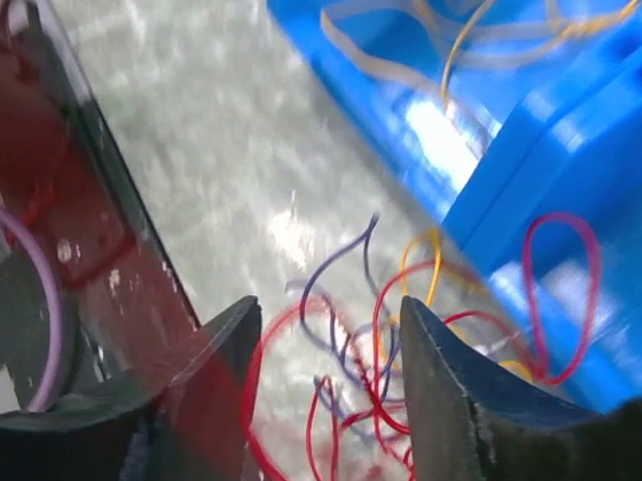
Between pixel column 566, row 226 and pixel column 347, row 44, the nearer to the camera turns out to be pixel column 566, row 226.
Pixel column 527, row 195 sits 156 mm from the camera.
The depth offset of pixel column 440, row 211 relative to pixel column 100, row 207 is -123 mm.
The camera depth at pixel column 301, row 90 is 305 mm.
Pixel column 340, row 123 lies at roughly 291 mm from the camera.
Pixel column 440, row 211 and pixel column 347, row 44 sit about 129 mm from each other.
